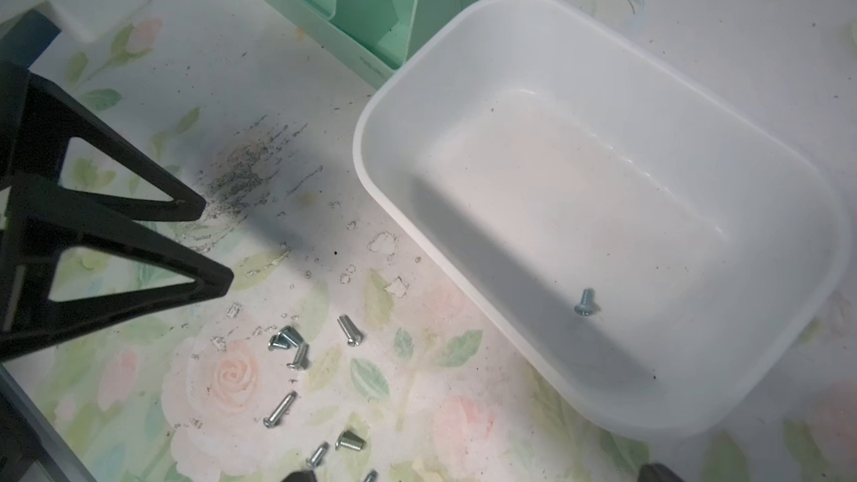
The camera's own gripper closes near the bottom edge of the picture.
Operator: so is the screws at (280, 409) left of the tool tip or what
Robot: yes
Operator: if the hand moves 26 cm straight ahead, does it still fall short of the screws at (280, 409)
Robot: no
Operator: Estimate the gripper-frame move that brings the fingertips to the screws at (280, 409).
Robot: 13.1 cm left, 9.0 cm down and 11.3 cm forward
